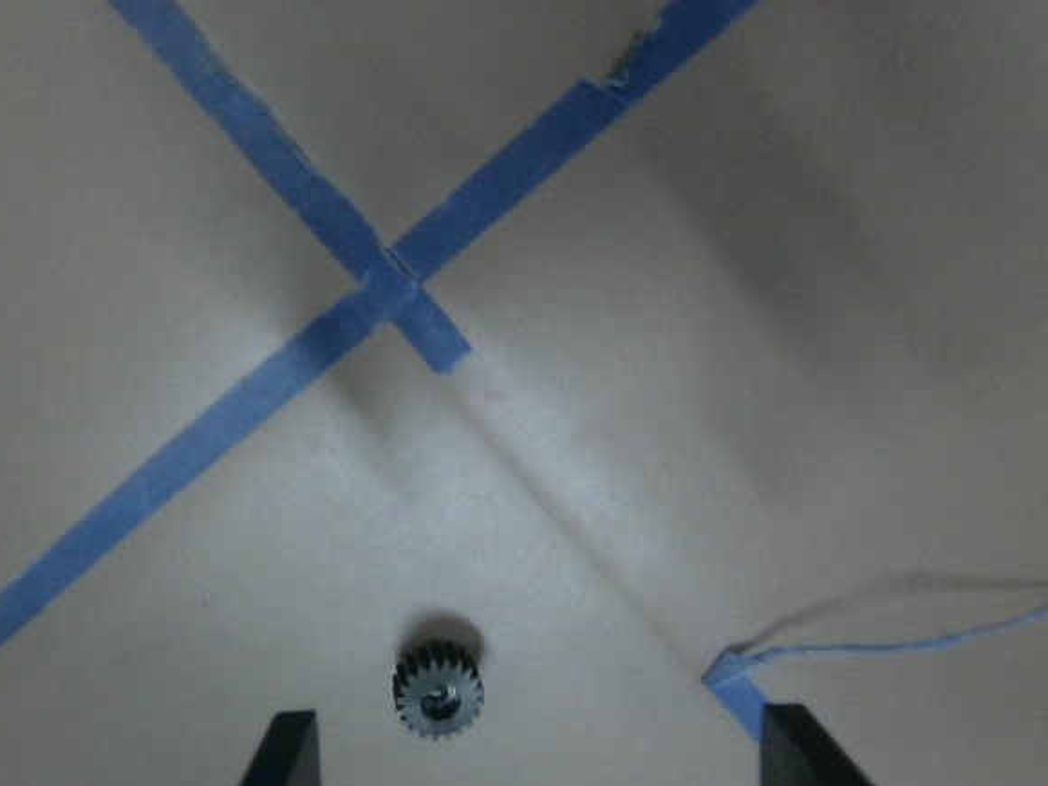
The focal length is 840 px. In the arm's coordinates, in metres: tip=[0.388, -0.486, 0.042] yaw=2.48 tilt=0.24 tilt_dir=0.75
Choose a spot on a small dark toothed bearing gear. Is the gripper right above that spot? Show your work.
Small dark toothed bearing gear: at (439, 694)
Going straight down, the gripper lands at: (528, 599)
Offset right in the picture ≈ -0.023 m
Offset up in the picture ≈ -0.024 m
Picture right, in the arm's axes = (cos(yaw), sin(yaw)) = (cos(2.48), sin(2.48)) = (-0.789, 0.614)
Picture up, in the arm's axes = (-sin(yaw), cos(yaw)) = (-0.614, -0.789)
Move = offset right × picture right + offset up × picture up = -0.023 × (-0.789, 0.614) + (-0.024) × (-0.614, -0.789) = (0.033, 0.005) m
Target = tip + move = (0.388, -0.486) + (0.033, 0.005) = (0.421, -0.481) m
Length of the move = √(0.033² + 0.005²) = 0.033 m
Lined up (within 0.02 m)? 0.033 ≥ 0.02, so no
